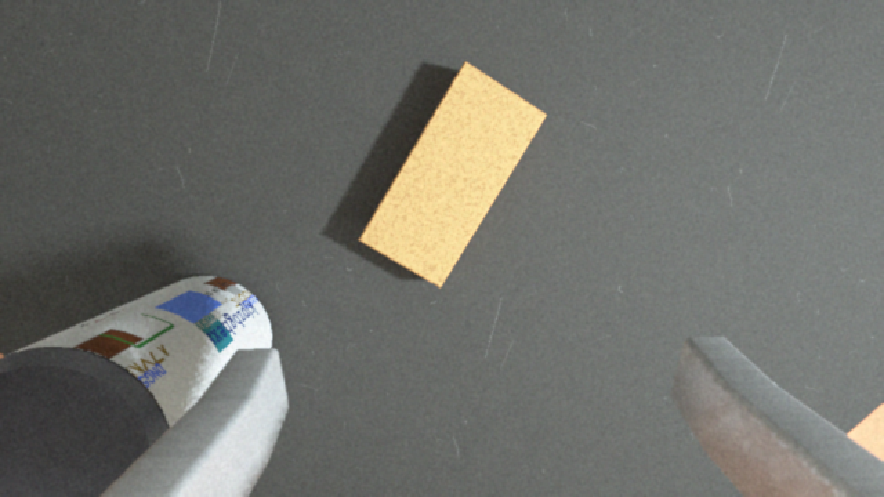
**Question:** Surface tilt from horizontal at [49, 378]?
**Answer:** 0°

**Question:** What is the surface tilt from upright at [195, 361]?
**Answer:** 0°

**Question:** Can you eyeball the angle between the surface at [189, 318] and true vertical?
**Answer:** 0°

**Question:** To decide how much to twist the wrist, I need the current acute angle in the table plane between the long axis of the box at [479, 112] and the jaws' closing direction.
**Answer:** 57°

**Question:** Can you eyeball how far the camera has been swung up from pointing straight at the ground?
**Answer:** 9°

